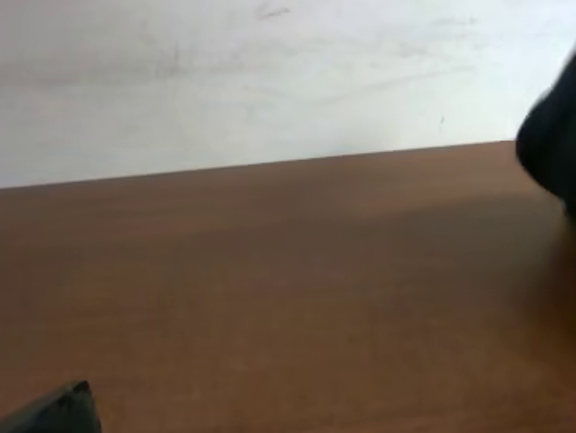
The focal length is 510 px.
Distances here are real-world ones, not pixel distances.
line length the point at (x=103, y=335) to the point at (x=131, y=392) - 7 centimetres
the point at (x=404, y=267) depth estimate - 41 centimetres
the point at (x=131, y=392) z-depth - 34 centimetres
distance camera to the point at (x=193, y=119) - 61 centimetres
farther object (the point at (x=89, y=190) | the point at (x=103, y=335)) - the point at (x=89, y=190)
the point at (x=567, y=18) camera range - 53 centimetres
